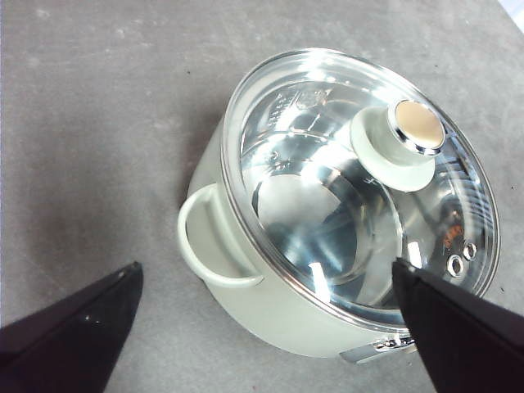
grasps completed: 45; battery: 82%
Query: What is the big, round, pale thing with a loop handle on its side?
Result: It looks like a cooking pot.
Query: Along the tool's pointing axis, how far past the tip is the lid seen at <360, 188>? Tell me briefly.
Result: To be level with the lid seen at <360, 188>, the gripper must still advance 27.7 cm.
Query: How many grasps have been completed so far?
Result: 45 grasps have been completed.
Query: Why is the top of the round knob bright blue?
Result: The top of the knob isn't blue; it is a tan colour with a shiny silver ring around it.
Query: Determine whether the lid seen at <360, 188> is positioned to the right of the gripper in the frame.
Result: yes
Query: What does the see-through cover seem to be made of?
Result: It seems to be made of clear glass.
